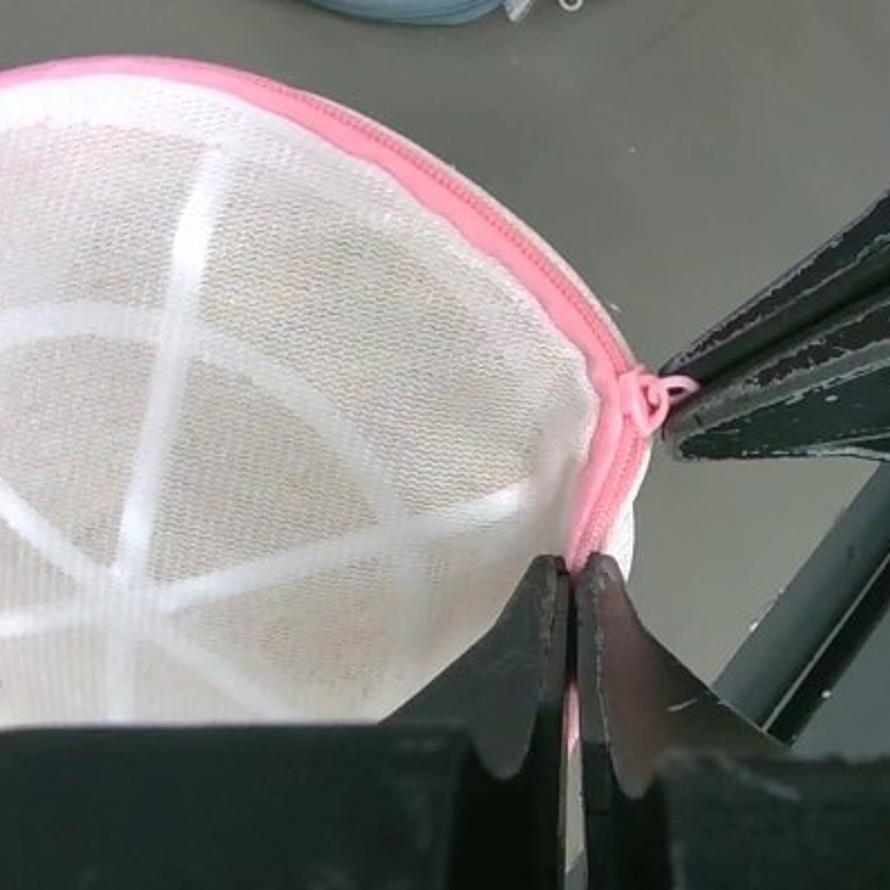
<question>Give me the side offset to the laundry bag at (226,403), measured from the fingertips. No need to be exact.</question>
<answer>5 cm to the left</answer>
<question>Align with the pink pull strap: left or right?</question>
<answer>Right</answer>
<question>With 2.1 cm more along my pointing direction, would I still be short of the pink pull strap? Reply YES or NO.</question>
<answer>NO</answer>
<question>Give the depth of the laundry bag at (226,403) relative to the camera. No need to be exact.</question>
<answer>13 cm</answer>
